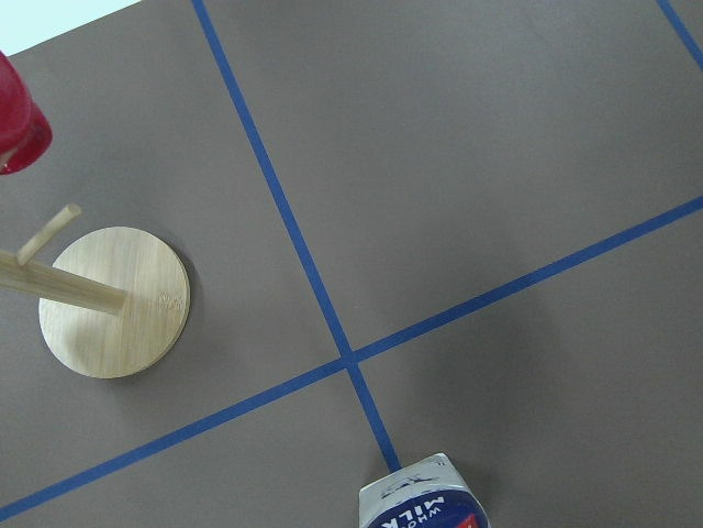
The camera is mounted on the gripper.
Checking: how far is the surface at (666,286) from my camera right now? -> 16.7 inches
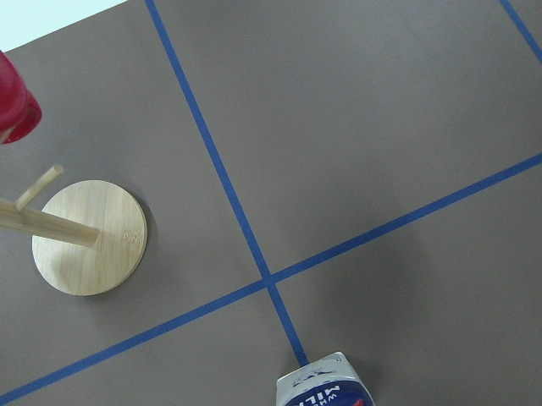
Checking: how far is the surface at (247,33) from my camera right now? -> 19.2 inches
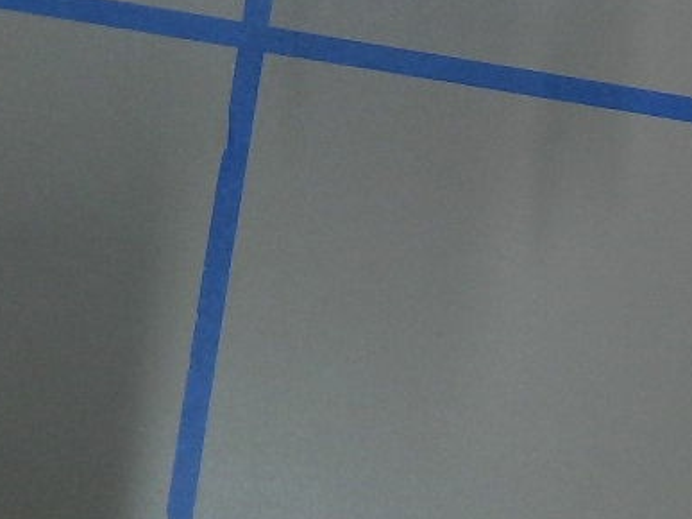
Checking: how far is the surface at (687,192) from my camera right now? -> 12.8 inches
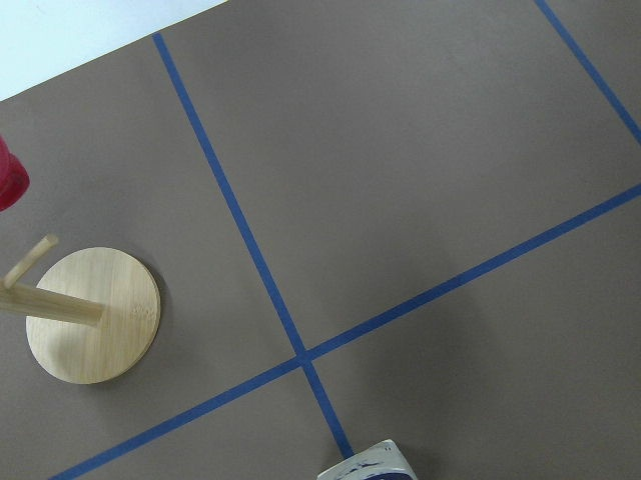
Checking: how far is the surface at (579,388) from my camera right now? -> 16.3 inches
